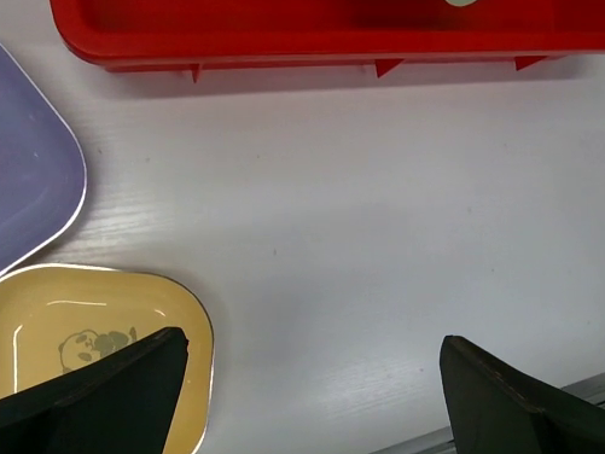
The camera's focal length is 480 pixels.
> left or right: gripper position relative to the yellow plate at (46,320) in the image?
right
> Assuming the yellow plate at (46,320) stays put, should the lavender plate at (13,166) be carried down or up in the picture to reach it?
down
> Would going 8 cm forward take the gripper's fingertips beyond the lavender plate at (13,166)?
No
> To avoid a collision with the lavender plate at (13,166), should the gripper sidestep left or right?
right
